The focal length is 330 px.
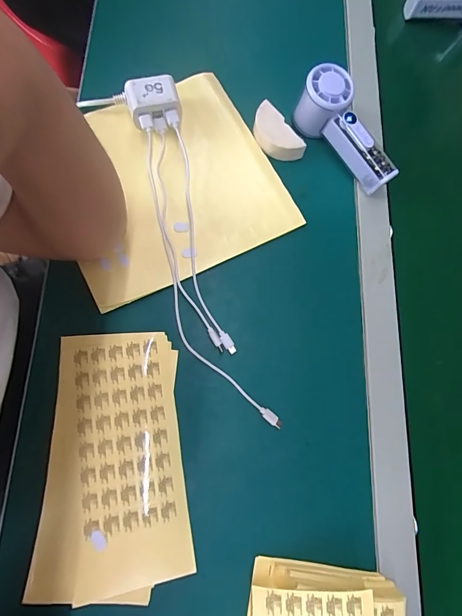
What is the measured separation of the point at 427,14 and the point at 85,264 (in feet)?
2.001

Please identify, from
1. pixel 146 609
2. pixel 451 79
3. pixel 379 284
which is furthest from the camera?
pixel 451 79

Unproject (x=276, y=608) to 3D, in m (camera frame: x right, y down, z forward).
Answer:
(0.039, 0.256, 0.282)

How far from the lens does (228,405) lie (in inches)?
13.28

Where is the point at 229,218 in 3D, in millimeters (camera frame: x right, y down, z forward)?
(-1, -105, 388)

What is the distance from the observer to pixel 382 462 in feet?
1.201

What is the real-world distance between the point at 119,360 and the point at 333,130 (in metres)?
0.358

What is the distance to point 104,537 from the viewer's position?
0.293m

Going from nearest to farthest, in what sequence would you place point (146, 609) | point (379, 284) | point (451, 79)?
point (146, 609) < point (379, 284) < point (451, 79)

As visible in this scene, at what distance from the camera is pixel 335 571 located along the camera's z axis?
1.013 ft

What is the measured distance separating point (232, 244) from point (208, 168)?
0.105 m

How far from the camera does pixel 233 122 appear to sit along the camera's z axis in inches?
16.30

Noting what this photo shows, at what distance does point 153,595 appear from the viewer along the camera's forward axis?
0.293 meters

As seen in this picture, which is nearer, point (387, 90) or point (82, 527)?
point (82, 527)

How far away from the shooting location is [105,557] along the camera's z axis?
0.290 meters

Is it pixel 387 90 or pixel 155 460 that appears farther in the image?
pixel 387 90

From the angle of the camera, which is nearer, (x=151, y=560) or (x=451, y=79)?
(x=151, y=560)

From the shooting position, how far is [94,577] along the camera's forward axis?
28.6 centimetres

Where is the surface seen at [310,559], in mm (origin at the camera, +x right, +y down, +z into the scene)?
(76, 241, 316)

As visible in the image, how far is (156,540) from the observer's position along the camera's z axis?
0.299m

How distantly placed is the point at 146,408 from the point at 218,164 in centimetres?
29.2

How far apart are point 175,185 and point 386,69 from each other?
497mm

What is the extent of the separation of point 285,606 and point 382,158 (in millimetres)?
461
